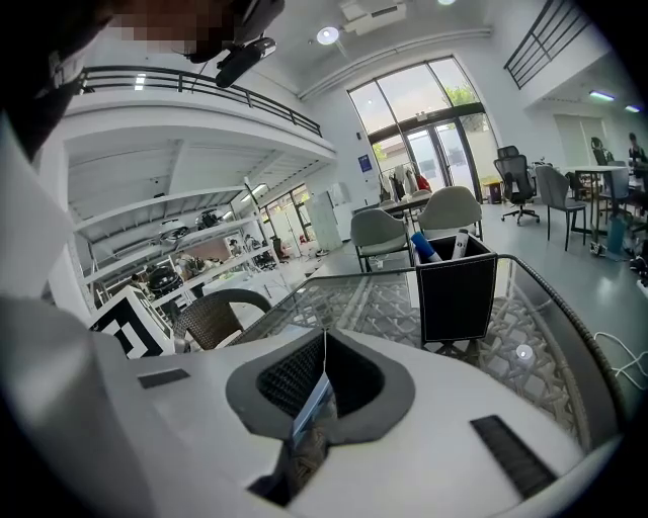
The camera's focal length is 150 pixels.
From the lens, point x=353, y=142 is about three hundred ninety-nine centimetres away.
From where the picture was taken, point x=387, y=214 is about one hundred four centimetres away.
distance from point x=421, y=185 to point x=353, y=142 is roughly two hundred thirty-five centimetres
